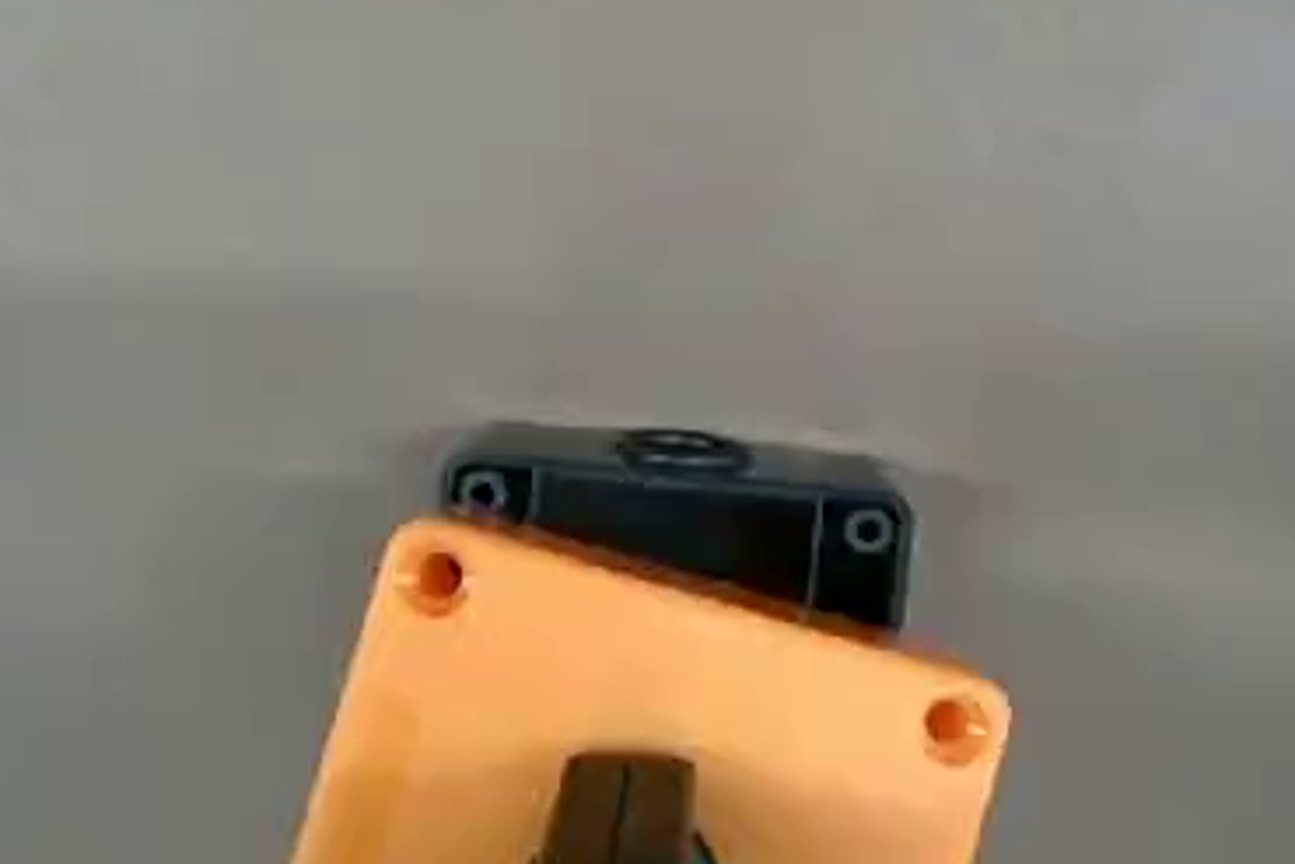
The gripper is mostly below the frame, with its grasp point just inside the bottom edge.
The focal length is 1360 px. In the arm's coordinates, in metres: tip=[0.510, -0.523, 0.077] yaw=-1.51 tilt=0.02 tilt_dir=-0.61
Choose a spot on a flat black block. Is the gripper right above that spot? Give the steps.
Flat black block: pixel (677, 512)
Spot straight below the gripper: (658, 637)
Error right in the picture ≈ 0.004 m
Error up in the picture ≈ 0.028 m
Picture right, in the arm's axes = (cos(yaw), sin(yaw)) = (cos(-1.51), sin(-1.51)) = (0.061, -0.998)
Picture up, in the arm's axes = (-sin(yaw), cos(yaw)) = (0.998, 0.061)
Move = error right · picture right + error up · picture up = 0.004 · (0.061, -0.998) + 0.028 · (0.998, 0.061) = (0.028, -0.002) m
Goal = tip + move = (0.510, -0.523) + (0.028, -0.002) = (0.538, -0.525) m
Length of the move = √(0.028² + (-0.002)²) = 0.028 m
Lined up (within 0.02 m)? 0.028 ≥ 0.02, so no
